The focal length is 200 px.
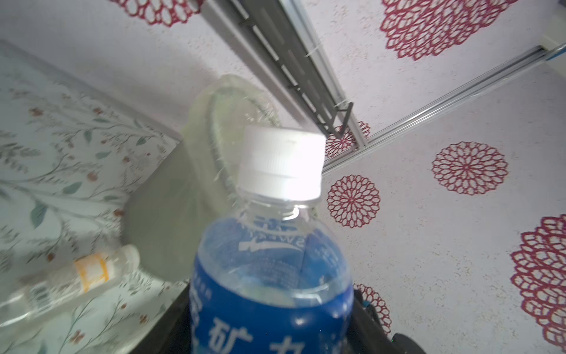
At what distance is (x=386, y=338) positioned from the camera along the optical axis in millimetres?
58

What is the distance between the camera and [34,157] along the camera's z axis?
30.7 cm

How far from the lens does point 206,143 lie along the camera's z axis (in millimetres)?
214

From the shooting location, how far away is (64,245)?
292 mm

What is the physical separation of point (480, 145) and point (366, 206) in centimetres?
37.6

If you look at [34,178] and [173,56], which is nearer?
[34,178]

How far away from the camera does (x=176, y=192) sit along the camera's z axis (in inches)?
11.12

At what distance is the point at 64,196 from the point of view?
316 mm

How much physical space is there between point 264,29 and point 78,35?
1.140ft

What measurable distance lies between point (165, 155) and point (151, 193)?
0.21 m

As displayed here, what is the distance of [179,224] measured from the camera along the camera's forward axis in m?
0.29

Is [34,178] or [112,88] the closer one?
[34,178]

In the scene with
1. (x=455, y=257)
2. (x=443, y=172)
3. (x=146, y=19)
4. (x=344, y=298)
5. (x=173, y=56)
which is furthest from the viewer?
(x=443, y=172)

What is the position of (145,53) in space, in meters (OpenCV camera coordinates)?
(-0.255, -0.242, 0.419)

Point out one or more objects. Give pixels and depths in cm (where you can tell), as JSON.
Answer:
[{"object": "clear plastic bottle", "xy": [269, 276]}, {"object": "bin", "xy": [165, 208], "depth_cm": 30.3}]

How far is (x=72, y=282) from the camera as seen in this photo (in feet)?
0.80

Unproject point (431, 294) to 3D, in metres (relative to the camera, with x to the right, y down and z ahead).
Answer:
(0.498, 0.333, 0.595)

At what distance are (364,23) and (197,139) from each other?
0.47 metres
